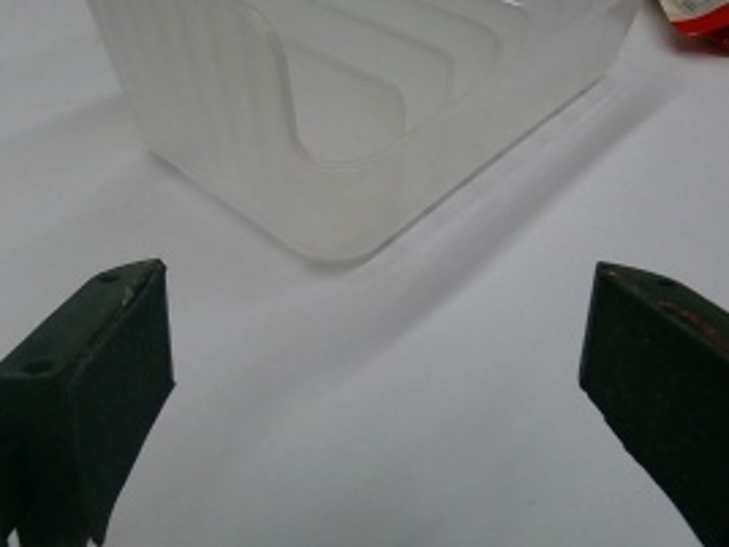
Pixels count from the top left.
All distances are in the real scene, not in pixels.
The estimated distance from pixel (208,134) to pixel (626,488) is 17 centimeters.
Weighing pixel (289,352) against pixel (626,488) for camera distance, the nearer is pixel (626,488).
The range from the camera to pixel (597,194) is 25 centimeters.
Seen from the camera, of pixel (651,366) and pixel (63,409) the further one is pixel (651,366).
Looking through the camera, pixel (208,134) is about 20 centimeters away.
Relative to the camera, pixel (461,447) sits at a depth of 17 centimeters.
Measured point to point, pixel (651,366) and pixel (289,352) are 12 centimeters apart.
